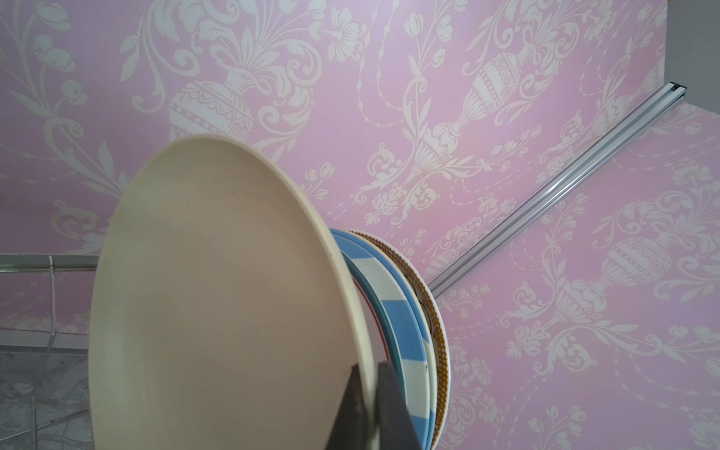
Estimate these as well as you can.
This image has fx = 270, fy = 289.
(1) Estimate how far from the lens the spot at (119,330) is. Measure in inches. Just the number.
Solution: 6.7
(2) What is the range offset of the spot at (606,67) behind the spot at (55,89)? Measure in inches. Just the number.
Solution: 7.5
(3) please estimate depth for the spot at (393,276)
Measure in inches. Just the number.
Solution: 7.5
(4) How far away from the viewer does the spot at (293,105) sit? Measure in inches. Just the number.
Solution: 13.2
